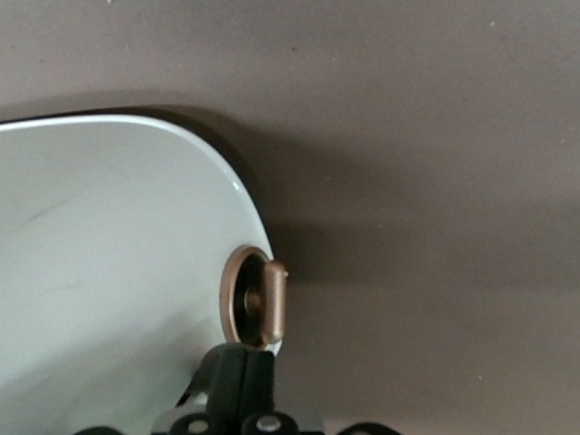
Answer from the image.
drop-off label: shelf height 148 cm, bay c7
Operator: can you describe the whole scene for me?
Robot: a smooth white piece with a rounded corner comes in from the left, with a metal fitting on its right edge, against a plain brownish-grey surface. black gripper parts poke in at the bottom, and soft shadows stretch off to the right.
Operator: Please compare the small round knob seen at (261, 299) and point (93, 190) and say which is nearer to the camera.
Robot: point (93, 190)
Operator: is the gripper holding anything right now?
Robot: doesn't look like it
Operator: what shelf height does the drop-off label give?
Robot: 148 cm
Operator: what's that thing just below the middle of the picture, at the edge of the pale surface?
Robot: it's a copper-coloured knob with a round rim, a dark recess and a bar-shaped handle.
